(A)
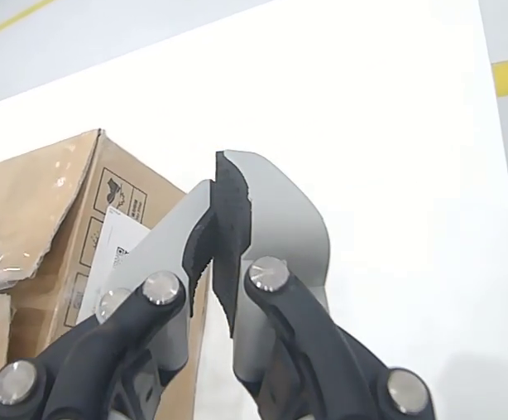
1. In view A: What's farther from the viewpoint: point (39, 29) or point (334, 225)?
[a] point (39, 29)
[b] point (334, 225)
[a] point (39, 29)
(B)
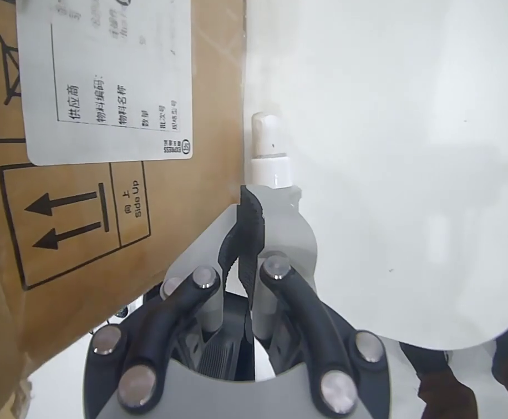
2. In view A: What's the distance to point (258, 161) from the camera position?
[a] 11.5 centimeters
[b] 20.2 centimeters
[a] 11.5 centimeters
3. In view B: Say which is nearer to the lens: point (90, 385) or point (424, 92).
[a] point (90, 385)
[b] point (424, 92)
[a] point (90, 385)
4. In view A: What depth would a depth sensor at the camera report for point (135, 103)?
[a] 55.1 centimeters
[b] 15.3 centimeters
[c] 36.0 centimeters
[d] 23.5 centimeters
[a] 55.1 centimeters
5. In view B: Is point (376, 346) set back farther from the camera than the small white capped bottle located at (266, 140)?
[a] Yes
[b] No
[b] No
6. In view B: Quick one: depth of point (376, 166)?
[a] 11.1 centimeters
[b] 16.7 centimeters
[b] 16.7 centimeters
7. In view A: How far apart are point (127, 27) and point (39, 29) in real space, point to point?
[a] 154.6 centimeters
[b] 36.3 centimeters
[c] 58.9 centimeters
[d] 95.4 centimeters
[d] 95.4 centimeters
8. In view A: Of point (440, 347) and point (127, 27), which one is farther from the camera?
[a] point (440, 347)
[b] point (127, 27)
[b] point (127, 27)
